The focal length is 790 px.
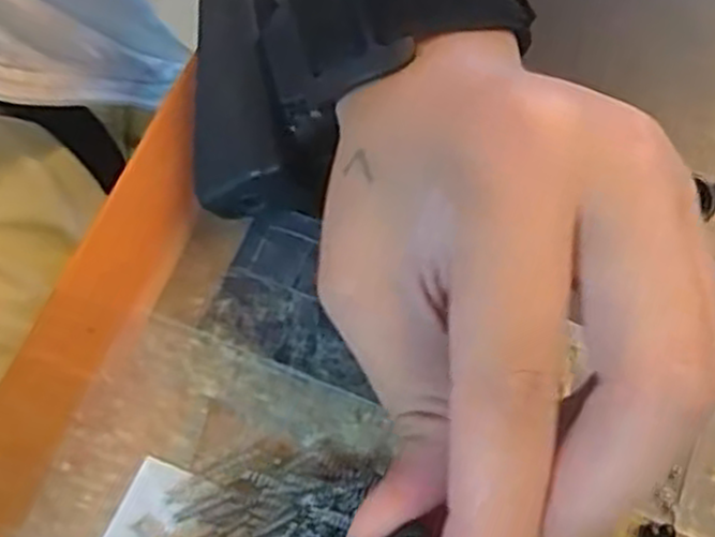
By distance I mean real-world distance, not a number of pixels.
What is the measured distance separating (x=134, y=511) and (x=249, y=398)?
0.131 ft

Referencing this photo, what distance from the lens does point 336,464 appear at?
0.753 ft

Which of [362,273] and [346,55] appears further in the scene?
[346,55]

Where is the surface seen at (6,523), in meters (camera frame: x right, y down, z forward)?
(-0.090, 0.066, 0.239)

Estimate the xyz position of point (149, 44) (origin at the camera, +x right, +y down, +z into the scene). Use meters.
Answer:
(-0.108, -0.119, 0.430)

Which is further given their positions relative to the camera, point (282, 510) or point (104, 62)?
point (104, 62)

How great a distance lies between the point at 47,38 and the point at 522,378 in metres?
0.28

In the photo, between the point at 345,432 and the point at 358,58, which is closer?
the point at 358,58

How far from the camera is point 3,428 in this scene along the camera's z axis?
0.25 meters

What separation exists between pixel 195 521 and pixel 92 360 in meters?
0.06

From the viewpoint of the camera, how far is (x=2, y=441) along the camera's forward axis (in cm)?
24.6

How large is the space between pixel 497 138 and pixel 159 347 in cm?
14.4

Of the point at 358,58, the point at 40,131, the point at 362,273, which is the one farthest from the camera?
the point at 40,131

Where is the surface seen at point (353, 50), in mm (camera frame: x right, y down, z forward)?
(-1, -53, 191)

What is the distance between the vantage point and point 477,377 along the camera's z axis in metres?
0.13

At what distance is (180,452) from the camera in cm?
23.8

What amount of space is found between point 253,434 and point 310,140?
0.275ft

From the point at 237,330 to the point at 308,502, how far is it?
0.172ft

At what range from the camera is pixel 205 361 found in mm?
243

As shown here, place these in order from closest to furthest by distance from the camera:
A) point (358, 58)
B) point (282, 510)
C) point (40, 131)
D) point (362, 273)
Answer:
point (362, 273) < point (358, 58) < point (282, 510) < point (40, 131)

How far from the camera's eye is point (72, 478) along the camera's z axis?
240 millimetres

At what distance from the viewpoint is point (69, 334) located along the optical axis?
24.9 centimetres

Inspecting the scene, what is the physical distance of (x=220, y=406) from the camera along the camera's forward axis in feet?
0.79
